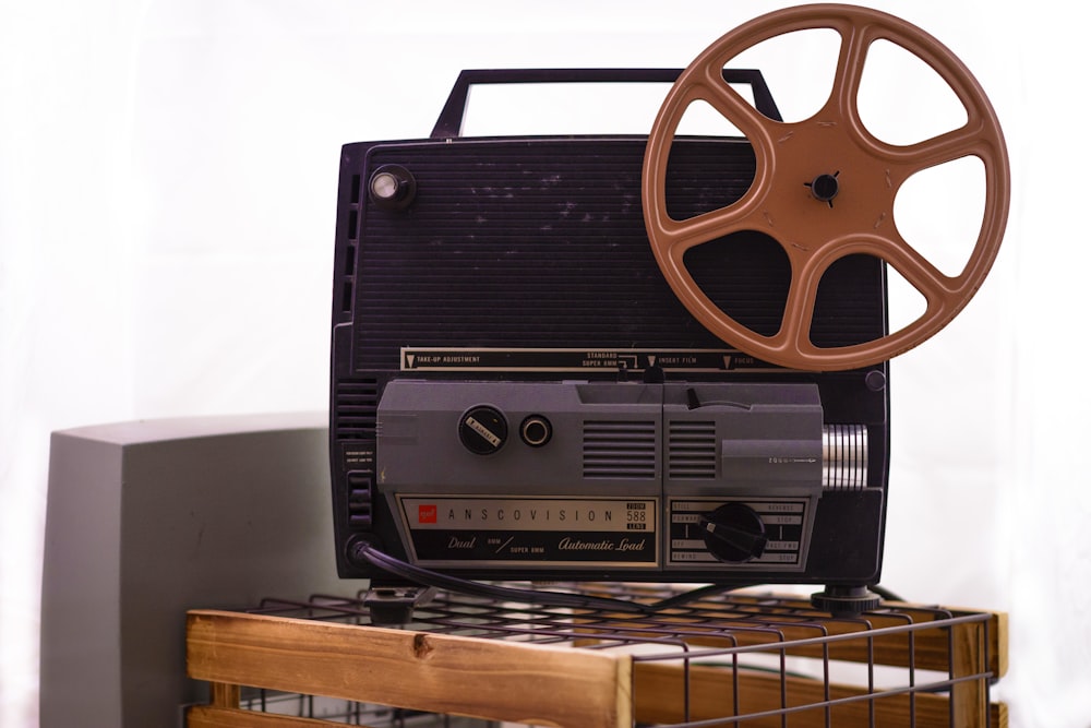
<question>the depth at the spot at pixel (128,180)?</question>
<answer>110.1 centimeters</answer>
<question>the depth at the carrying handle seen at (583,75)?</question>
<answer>84.3 centimeters</answer>
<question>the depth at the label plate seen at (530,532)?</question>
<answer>80.2 centimeters</answer>
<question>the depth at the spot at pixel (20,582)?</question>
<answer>102.1 centimeters</answer>
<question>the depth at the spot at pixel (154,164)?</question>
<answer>110.7 centimeters</answer>
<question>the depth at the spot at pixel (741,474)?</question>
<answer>77.9 centimeters</answer>
